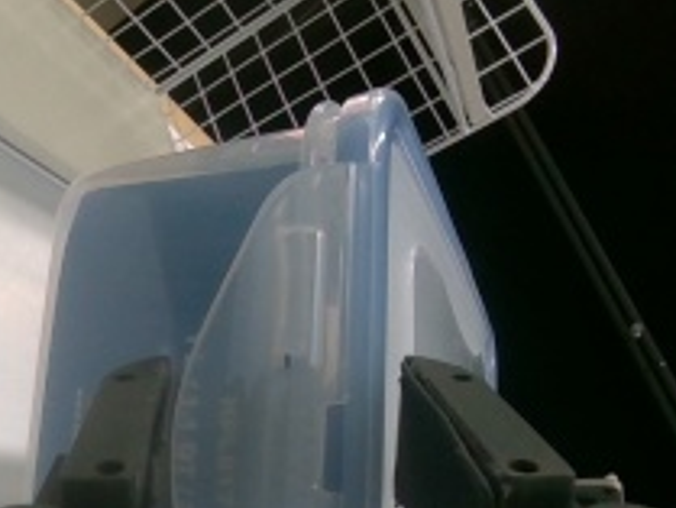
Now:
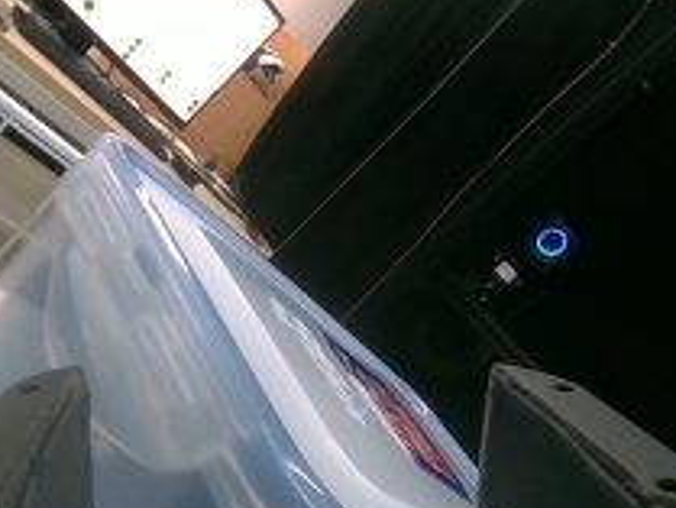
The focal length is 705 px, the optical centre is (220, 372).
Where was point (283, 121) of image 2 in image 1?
out of view
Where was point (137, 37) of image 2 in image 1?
out of view
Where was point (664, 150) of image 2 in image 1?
out of view
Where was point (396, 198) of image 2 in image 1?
out of view
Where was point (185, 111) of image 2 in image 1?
out of view
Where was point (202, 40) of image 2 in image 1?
out of view
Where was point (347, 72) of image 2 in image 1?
out of view
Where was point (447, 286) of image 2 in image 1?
out of view
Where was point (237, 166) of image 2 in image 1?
out of view
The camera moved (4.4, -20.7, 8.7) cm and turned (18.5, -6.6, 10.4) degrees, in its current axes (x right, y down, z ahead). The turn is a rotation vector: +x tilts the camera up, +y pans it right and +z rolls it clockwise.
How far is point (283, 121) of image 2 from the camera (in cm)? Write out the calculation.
Same point in image 1: out of view, so can't triangulate
Estimated depth ~ 193.8 cm
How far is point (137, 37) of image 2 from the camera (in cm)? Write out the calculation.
Same point in image 1: out of view, so can't triangulate
Estimated depth ~ 155.7 cm
